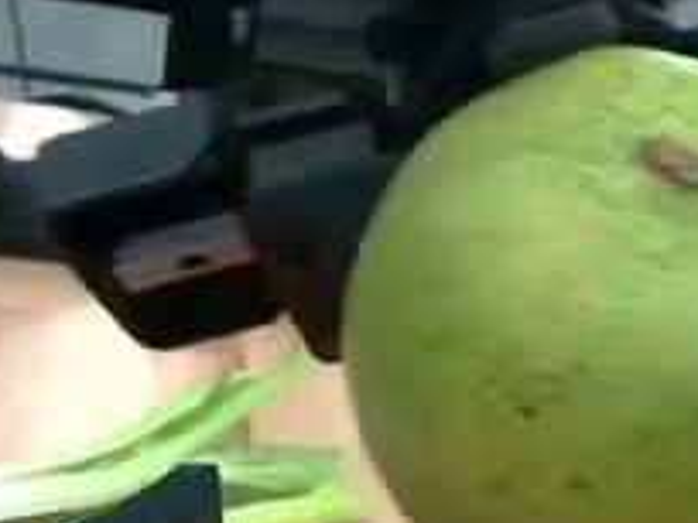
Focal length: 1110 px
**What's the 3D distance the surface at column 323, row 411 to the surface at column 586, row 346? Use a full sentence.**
The actual distance between the surface at column 323, row 411 and the surface at column 586, row 346 is close to 44.0 cm.

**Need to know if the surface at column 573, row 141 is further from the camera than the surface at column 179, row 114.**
No

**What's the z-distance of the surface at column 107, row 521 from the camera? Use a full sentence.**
From where the picture was taken, the surface at column 107, row 521 is about 9.4 cm away.

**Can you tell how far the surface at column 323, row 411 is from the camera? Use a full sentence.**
By my estimate, the surface at column 323, row 411 is 54.5 cm from the camera.

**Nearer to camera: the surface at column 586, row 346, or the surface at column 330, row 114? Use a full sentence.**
Of the surface at column 586, row 346 and the surface at column 330, row 114, the one in front from the camera's view is the surface at column 586, row 346.

